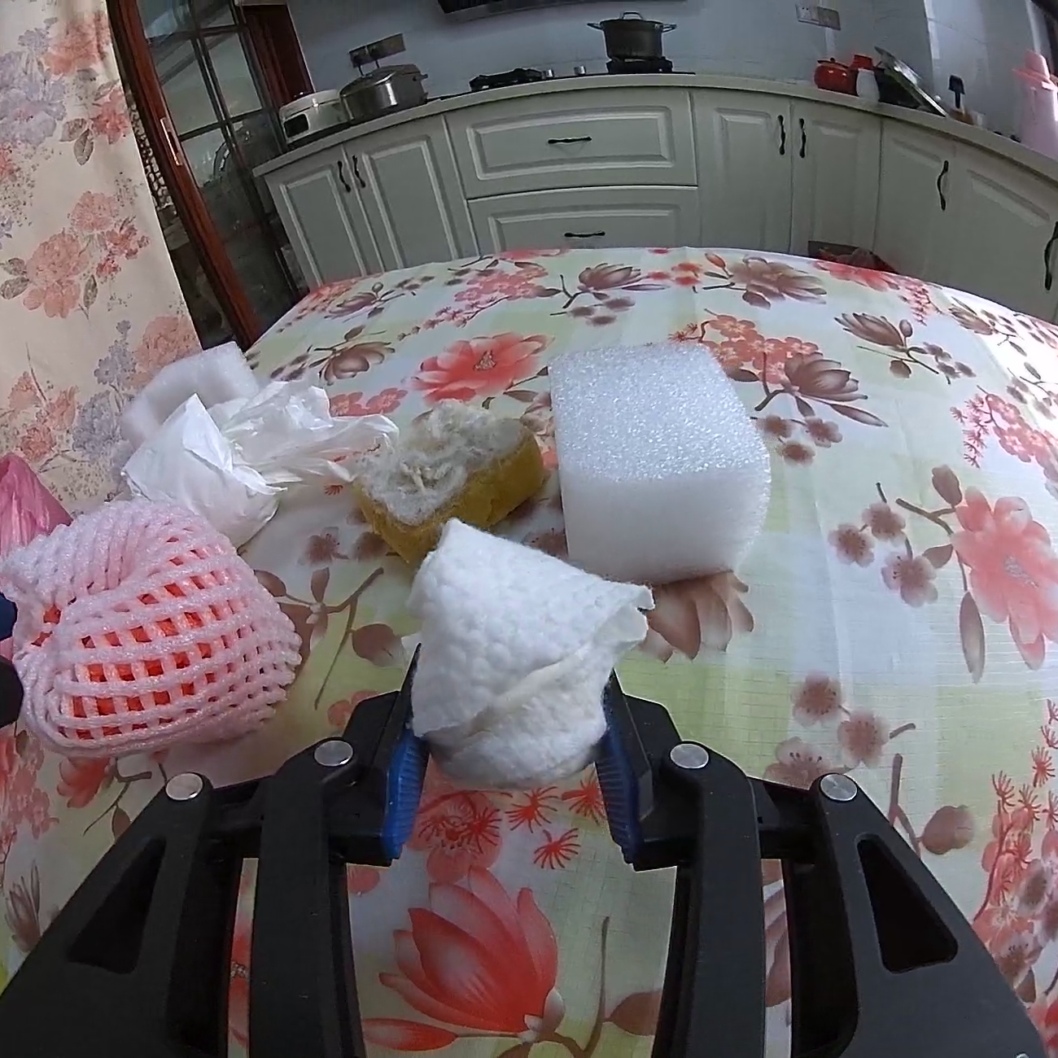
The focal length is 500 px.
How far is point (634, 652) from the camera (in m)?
0.15
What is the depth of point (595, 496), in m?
0.13
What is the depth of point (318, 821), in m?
0.06
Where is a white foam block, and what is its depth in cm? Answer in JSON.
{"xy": [666, 475], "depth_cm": 12.5}
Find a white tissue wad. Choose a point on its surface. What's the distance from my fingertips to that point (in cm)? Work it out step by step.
Where the fingertips would meet: at (512, 676), depth ~ 12.9 cm
White tissue wad: at (526, 637), depth ~ 8.4 cm
Forward = object depth - fingertip depth = 8.4 - 12.9 = -4.5 cm
Right of the fingertips ~ 0.2 cm
Down from the fingertips ~ -2.0 cm
Distance = sqrt(forward**2 + right**2 + down**2) = sqrt((-4.5)**2 + 0.2**2 + (-2.0)**2) = 4.9 cm
